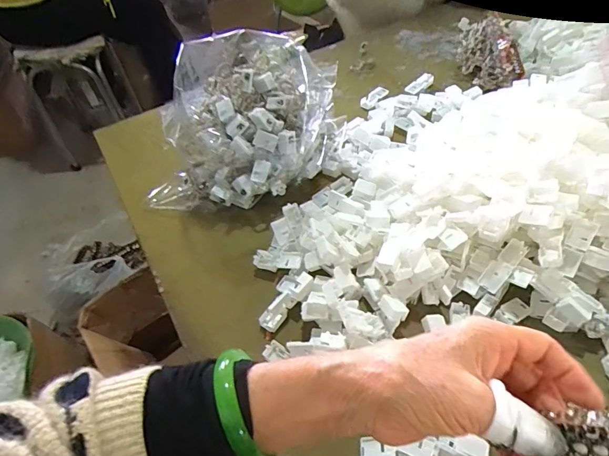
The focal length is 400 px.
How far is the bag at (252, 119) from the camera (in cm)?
51.2
